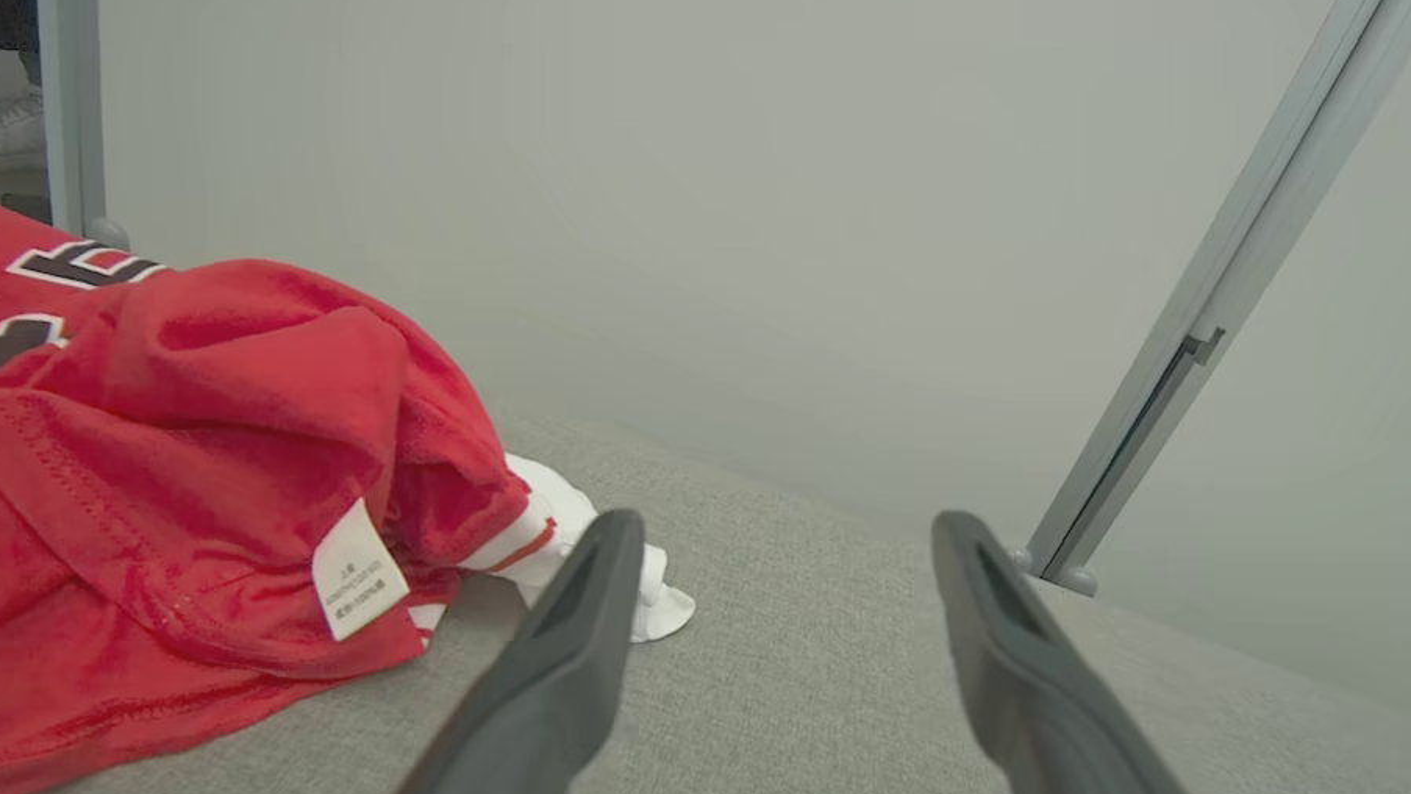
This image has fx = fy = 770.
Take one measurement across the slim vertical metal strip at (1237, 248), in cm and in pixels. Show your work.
Actual size ≈ 6.6 cm
Edges: (1208, 232), (1276, 271)
Size in pixels = √((1276 − 1208)² + (271 − 232)²) = 78 px
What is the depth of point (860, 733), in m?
0.286
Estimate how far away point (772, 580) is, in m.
0.355
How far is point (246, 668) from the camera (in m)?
0.215
